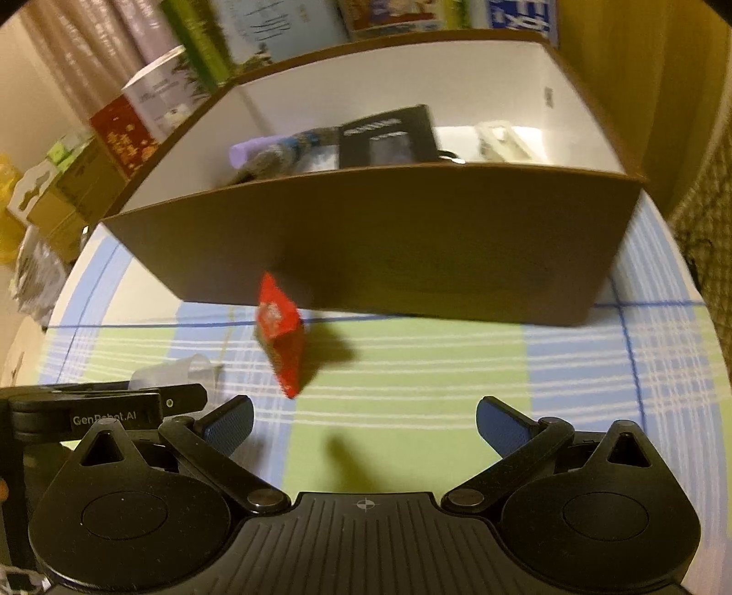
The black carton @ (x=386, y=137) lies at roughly 23.4 cm from the camera.
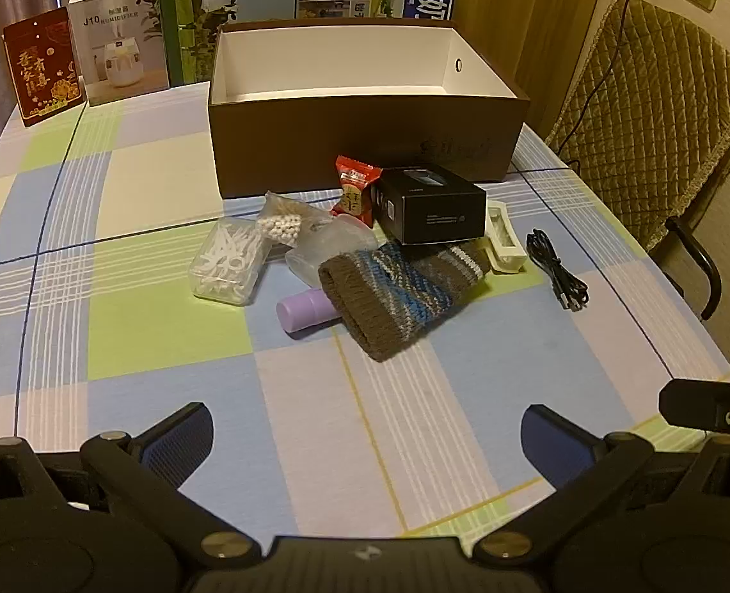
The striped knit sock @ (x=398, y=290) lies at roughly 41.1 cm from the camera.
